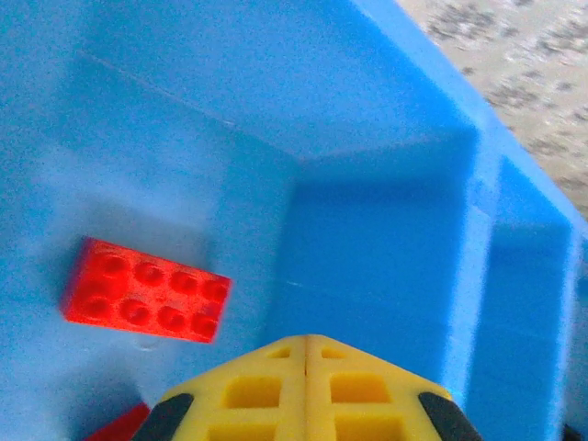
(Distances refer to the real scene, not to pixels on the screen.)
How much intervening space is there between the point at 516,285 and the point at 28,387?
0.963ft

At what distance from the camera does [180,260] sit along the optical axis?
0.177 m

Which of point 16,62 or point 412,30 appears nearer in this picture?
point 412,30

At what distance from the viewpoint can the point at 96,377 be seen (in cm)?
15.4

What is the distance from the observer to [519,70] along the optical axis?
12.58 inches

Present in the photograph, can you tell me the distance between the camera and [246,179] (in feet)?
0.649

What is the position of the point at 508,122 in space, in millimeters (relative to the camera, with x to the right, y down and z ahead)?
(234, -110, 398)

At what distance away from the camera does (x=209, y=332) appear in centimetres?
16.6

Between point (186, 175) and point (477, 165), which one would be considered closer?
point (477, 165)

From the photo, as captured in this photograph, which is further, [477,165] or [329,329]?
[329,329]

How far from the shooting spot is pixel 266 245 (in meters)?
0.209

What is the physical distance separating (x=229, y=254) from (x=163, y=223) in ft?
0.129

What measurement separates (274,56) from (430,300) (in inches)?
4.26

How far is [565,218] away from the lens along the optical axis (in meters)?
0.231

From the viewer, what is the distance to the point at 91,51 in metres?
0.146

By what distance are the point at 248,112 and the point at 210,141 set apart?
0.025m

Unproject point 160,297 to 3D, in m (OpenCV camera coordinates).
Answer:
(-0.059, 0.032, 0.152)

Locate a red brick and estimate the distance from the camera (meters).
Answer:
(147, 289), 0.149 meters
